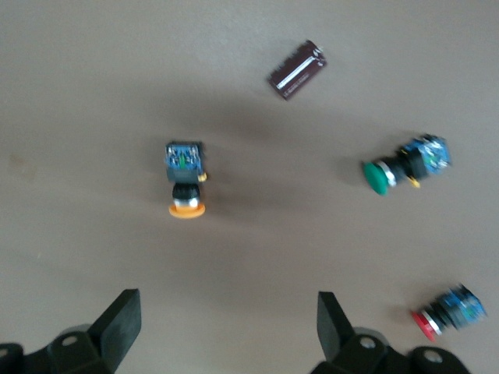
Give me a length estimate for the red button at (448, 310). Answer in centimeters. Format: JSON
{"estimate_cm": 8}

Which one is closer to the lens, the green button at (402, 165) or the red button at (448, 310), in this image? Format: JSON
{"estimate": "green button"}

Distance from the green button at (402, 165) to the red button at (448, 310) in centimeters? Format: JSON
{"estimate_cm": 21}

